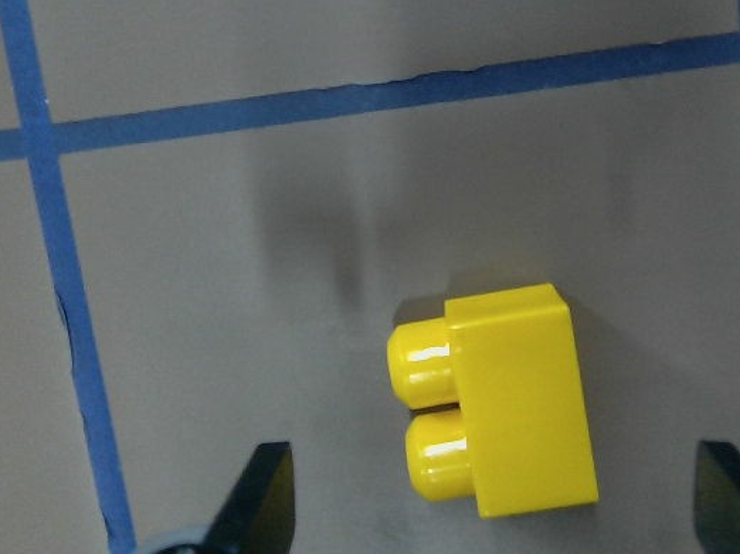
> From the tips of the fingers, how far is it to the yellow brick @ (523, 398)? Say it as you would aloud.
four centimetres
